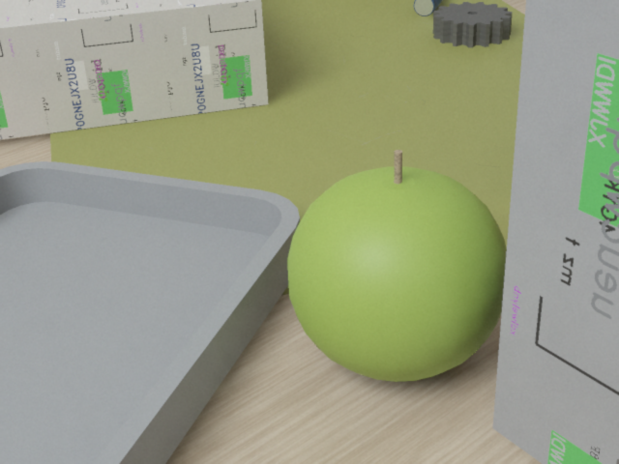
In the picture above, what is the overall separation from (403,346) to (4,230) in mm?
197

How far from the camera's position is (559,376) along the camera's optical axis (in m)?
0.247

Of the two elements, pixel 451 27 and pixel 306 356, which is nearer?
pixel 306 356

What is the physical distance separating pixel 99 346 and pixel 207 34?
0.212 meters

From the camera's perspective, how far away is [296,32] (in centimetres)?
60.6

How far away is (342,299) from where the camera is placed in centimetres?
26.8

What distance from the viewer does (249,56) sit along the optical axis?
0.484m

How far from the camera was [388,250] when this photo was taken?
264mm

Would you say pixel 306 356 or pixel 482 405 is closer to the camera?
pixel 482 405

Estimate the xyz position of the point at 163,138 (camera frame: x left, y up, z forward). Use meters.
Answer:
(0.073, 0.047, 0.468)

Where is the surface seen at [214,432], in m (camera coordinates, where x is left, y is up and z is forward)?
(0.029, -0.061, 0.283)

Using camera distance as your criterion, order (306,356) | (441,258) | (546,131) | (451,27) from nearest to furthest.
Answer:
(546,131) < (441,258) < (306,356) < (451,27)

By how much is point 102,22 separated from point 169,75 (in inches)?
1.71

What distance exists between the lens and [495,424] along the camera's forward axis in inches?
10.90

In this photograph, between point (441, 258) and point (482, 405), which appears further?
point (482, 405)

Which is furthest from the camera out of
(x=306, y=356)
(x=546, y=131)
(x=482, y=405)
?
(x=306, y=356)

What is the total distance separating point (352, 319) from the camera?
268 millimetres

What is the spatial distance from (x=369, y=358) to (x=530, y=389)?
0.047m

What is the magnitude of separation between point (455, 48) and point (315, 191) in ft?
0.659

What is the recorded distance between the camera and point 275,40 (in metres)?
0.594

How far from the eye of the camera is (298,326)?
329 mm

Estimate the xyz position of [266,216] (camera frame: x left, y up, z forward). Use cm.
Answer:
(1.7, 0.6, 36.9)

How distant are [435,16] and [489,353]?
318 mm
